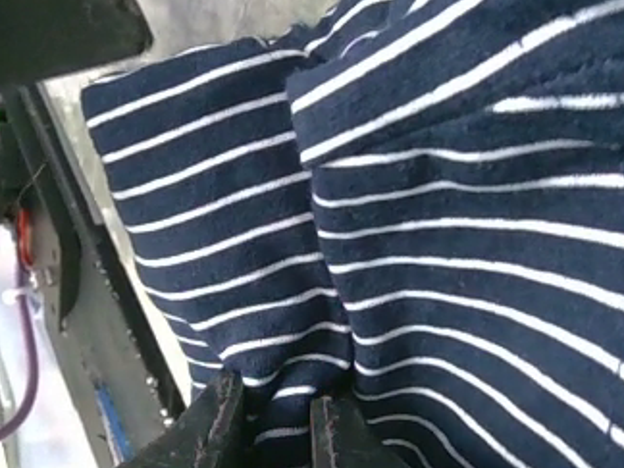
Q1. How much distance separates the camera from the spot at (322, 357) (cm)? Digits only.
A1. 12.3

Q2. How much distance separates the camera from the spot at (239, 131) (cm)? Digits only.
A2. 12.0

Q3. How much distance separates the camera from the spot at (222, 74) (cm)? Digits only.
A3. 11.9

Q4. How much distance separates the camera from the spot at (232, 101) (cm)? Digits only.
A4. 11.9

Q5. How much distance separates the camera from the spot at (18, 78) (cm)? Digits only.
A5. 18.1

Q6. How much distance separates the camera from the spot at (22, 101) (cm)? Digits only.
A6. 40.2

